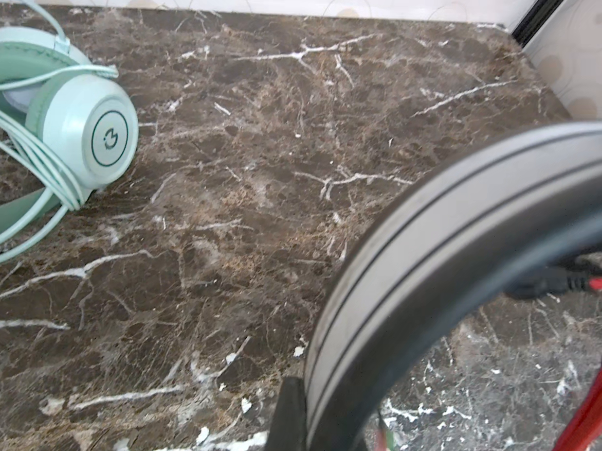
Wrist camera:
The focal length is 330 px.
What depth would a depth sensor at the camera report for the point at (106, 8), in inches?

18.1 in

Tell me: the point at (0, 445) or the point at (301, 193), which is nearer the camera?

the point at (0, 445)

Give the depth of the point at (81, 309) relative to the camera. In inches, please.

11.9 in

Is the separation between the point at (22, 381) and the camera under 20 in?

yes

